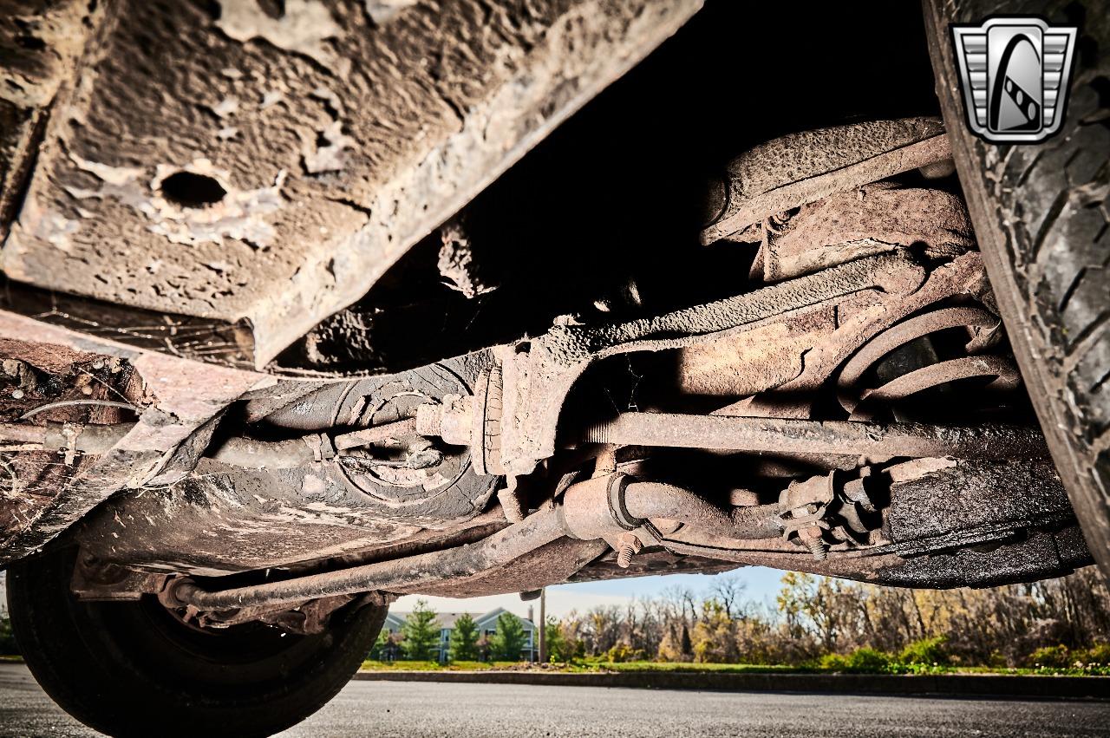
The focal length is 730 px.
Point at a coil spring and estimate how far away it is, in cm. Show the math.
Pixel: (930, 372)
Opposite edges: (837, 385), (997, 328)
Size in the image = sqrt((997 - 837)**2 + (385 - 328)**2) = 170 px
Physical size ~ 12.5 cm
Distance from the camera = focal length * physical size / size in the image = 730 * 12.5 / 170 = 53.7 cm
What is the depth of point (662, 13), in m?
0.266
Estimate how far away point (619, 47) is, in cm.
27.0
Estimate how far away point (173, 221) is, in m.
0.299
